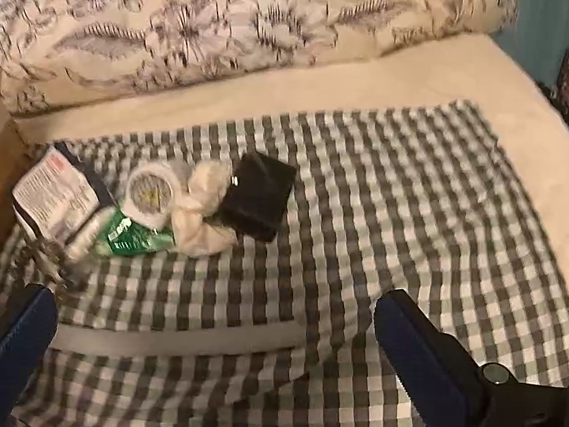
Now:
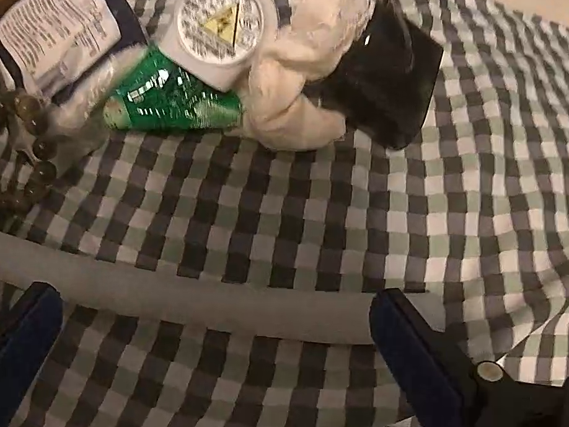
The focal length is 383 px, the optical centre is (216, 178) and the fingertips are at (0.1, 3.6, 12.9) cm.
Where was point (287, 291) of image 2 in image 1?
[208, 329]
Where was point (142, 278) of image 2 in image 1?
[131, 337]
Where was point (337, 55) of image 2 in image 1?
[215, 201]
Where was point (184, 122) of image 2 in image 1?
[142, 249]
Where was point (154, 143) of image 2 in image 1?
[128, 262]
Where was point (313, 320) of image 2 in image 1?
[223, 341]
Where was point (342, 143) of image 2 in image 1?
[236, 245]
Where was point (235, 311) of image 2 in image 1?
[182, 345]
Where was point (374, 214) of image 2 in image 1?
[257, 282]
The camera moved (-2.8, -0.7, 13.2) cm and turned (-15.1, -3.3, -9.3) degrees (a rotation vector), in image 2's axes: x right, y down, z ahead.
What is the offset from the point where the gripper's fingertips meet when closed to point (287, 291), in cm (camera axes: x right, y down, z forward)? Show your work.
In image 1: (208, 329)
Lens distortion: small
Corrected for the turn = (208, 329) rotated by (15.1, 3.3, 9.3) degrees = (215, 220)
Shift in x = 215 - 287 = -72 px
Pixels from centre = 215 - 216 = -1 px
Depth = (focal length * move right - pixels from centre * move ahead) / shift = (383 * (-2.8) - (-1) * 13.2) / (-72) = (-1072.4 - (-13.2)) / (-72) = -1059.2 / (-72) = 14.7 cm
Right of the camera: about 2.8 cm
Down from the camera: about 4.5 cm
From the fingertips = (right, down, depth) - fingertips = (2.8, 4.5, 14.7) - (0.1, 3.6, 12.9) = (2.7, 0.9, 1.8) cm
Would closing now pinch that exact spot? maybe
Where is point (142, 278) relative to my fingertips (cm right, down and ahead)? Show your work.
In image 1: (131, 337)
Lens distortion: too large to triangulate
Depth: about 14.5 cm
Right of the camera: about -2.9 cm
Down from the camera: about 3.9 cm
From the fingertips = (right, down, depth) - fingertips = (-2.9, 3.9, 14.5) - (0.1, 3.6, 12.9) = (-3.0, 0.3, 1.6) cm
Would closing now pinch that exact spot? maybe
